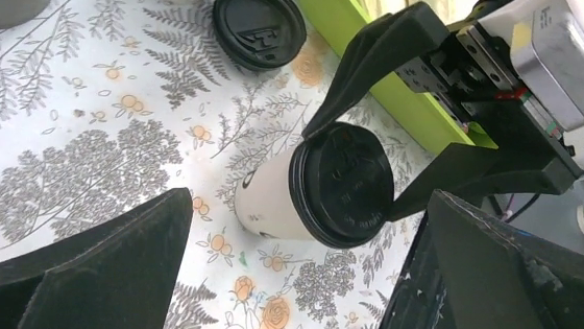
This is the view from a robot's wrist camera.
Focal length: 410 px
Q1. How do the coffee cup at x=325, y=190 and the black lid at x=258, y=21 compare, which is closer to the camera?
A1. The coffee cup is closer to the camera.

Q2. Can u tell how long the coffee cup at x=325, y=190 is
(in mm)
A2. Looks like 120 mm.

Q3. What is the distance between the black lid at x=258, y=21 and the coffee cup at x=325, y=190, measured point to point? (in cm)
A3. Somewhere around 20.8 cm.

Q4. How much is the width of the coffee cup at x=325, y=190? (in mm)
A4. 76 mm

